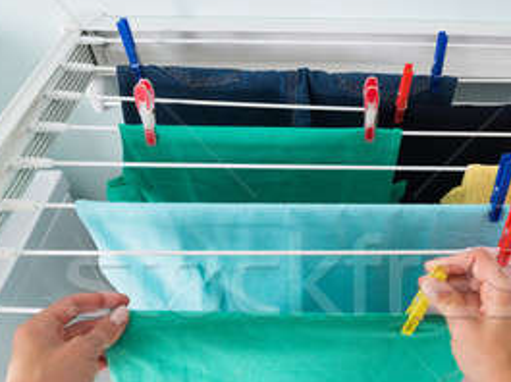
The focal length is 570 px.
The hanging laundry at 274,236 lies at roughly 61 centimeters from the camera.
The distance between the lens and the metal rod of rack at 349,166 is 64 centimeters.
The scene depth at the spot at 193,232 is 61 centimeters.
Measured in 3D, the distance from the hanging laundry at 274,236 to the metal rod of rack at 349,166 is 12 centimeters.
From the spot at 193,232 to the spot at 378,41 it is 44 centimeters.
A straight line from the spot at 365,141 to the spot at 280,220 would be 14 centimeters long.
The scene depth at the spot at 378,41 is 84 centimeters.
